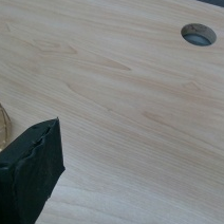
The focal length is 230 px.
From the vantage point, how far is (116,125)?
0.231m

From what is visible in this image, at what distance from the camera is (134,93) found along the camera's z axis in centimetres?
25.4

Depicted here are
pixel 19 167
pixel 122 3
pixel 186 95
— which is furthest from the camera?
pixel 122 3

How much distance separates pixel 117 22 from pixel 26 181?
0.295 m

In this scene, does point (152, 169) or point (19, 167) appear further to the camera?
point (152, 169)

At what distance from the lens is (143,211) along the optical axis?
185 millimetres

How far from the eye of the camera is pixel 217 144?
0.217 metres

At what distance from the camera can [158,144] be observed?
8.60 inches

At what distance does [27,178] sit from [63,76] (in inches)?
8.22

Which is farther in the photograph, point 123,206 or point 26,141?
point 123,206

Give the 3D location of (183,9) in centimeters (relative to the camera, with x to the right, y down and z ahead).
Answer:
(10.9, -15.5, 34.3)

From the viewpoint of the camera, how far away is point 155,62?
0.280 m

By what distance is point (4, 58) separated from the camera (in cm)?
28.5

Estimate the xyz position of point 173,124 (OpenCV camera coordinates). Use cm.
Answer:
(6.4, 1.3, 23.1)

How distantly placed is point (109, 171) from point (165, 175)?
50 mm

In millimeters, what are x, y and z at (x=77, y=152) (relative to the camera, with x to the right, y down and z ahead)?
(-31, 38, 215)

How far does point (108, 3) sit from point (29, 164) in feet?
1.089

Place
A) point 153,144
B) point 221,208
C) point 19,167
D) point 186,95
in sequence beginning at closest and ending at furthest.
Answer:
1. point 19,167
2. point 221,208
3. point 153,144
4. point 186,95

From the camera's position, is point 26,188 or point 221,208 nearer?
point 26,188

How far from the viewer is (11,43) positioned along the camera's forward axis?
0.300 metres

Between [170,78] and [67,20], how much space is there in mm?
169

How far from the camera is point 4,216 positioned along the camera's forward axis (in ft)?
0.221

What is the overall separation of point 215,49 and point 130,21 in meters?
0.123
